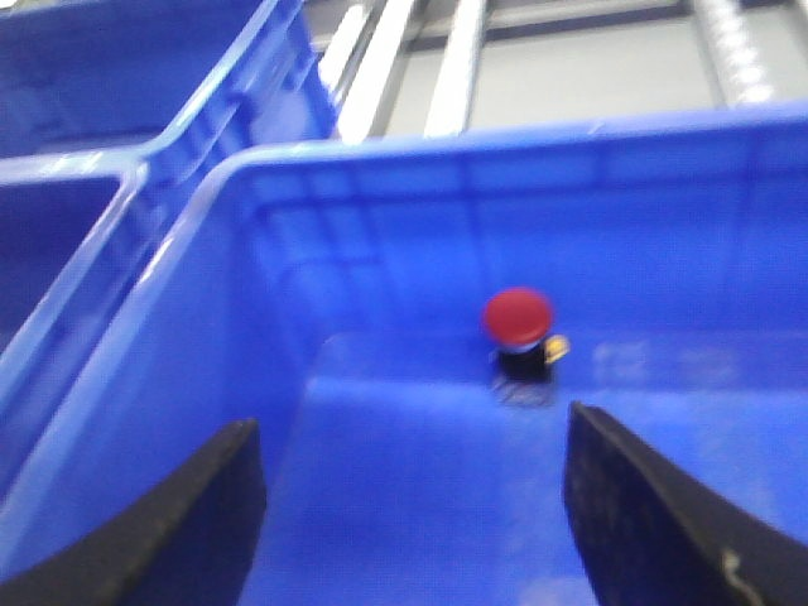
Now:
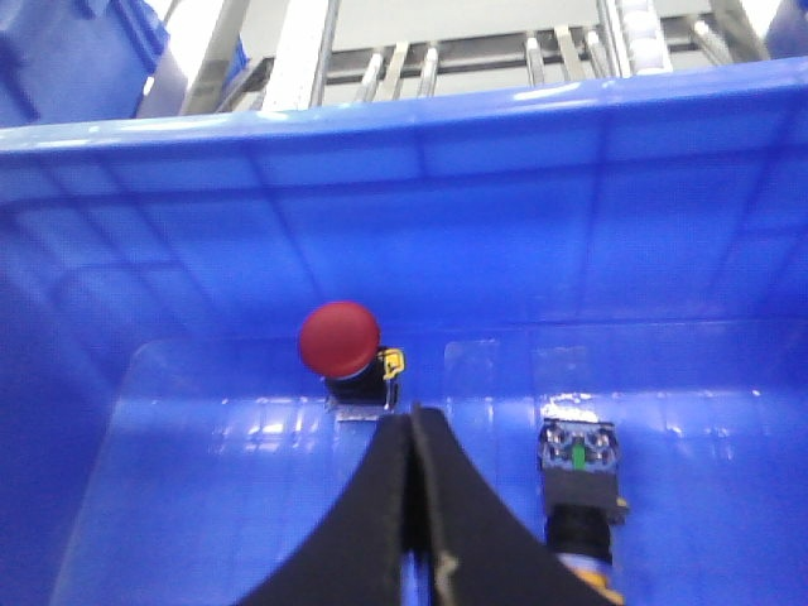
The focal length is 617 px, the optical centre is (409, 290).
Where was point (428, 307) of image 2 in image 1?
[582, 308]
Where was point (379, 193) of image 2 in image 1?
[559, 198]
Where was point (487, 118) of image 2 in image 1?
[660, 132]
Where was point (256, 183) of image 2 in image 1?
[462, 188]
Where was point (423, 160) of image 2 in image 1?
[600, 170]
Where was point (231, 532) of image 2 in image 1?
[409, 485]
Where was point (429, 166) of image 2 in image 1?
[605, 174]
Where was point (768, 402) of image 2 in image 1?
out of view
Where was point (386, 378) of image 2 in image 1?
[547, 362]
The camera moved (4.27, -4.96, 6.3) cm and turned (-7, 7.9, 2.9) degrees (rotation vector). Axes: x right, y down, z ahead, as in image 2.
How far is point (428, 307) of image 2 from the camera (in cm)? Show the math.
Match in image 1: (582, 308)
Lens distortion: small
With the camera's turn undone = (582, 308) rotated by (7, -7.9, -2.9) degrees = (492, 226)
Parallax in y = 226 - 307 = -81 px
Pixels from centre = 226 - 290 = -64 px
Depth = (focal length * move down - pixels from centre * move ahead) / parallax = (617 * (-4.96) - (-64) * 6.3) / (-81) = (-3060.32 - (-403.2)) / (-81) = -2657.12 / (-81) = 32.8 cm
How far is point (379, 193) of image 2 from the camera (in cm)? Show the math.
Match in image 1: (559, 198)
Lens distortion: small
With the camera's turn undone = (559, 198) rotated by (7, -7.9, -2.9) degrees = (467, 117)
Parallax in x = 467 - 379 = 88 px
Pixels from centre = 467 - 409 = 58 px
Depth = (focal length * move right - pixels from centre * move ahead) / parallax = (617 * 4.27 - 58 * 6.3) / 88 = (2634.59 - 365.4) / 88 = 2269.19 / 88 = 25.8 cm
